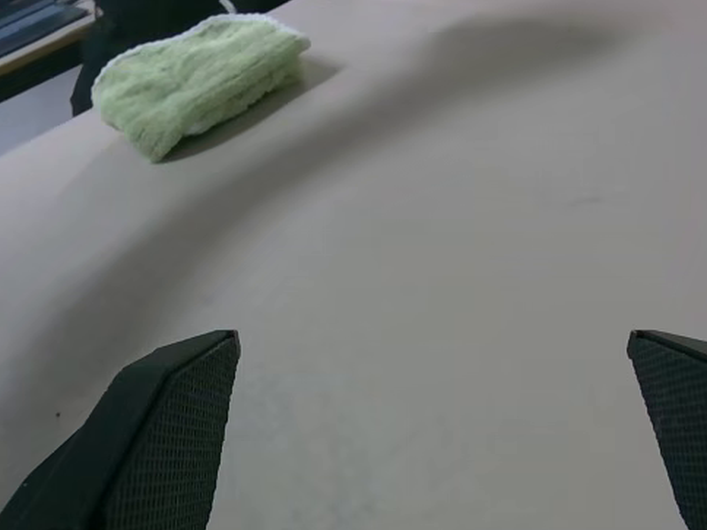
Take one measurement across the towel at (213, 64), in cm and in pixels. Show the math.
Real size ≈ 16.5 cm
Edge pixels: (109, 125), (282, 25)
Apparent size = √((282 − 109)² + (125 − 25)²) = 200 px
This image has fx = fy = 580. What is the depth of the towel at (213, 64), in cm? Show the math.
Distance from the camera = focal length × real size ÷ apparent size = 580 × 16.5 ÷ 200 = 47.9 cm
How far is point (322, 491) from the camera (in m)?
0.205
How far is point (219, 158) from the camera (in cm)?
42.6
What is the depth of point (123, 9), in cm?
84.1
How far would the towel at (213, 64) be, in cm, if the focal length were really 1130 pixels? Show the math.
Distance from the camera = focal length × real size ÷ apparent size = 1130 × 16.5 ÷ 200 = 93.2 cm
